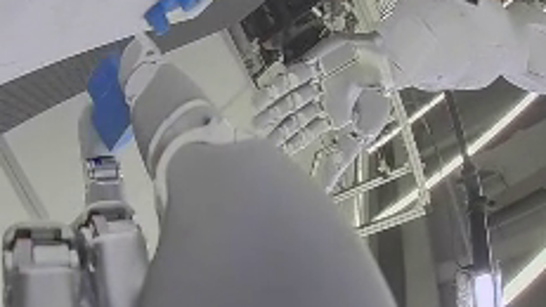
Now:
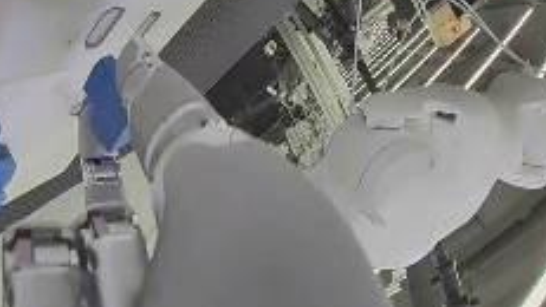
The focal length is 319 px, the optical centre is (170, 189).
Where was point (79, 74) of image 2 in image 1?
out of view
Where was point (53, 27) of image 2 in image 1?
out of view
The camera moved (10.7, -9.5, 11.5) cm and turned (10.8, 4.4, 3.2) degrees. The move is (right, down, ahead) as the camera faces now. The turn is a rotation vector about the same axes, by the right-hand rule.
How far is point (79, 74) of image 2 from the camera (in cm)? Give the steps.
In image 1: out of view, so can't triangulate
Estimated depth ≈ 16.9 cm
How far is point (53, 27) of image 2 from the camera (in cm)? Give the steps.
In image 1: out of view, so can't triangulate
Estimated depth ≈ 11.7 cm
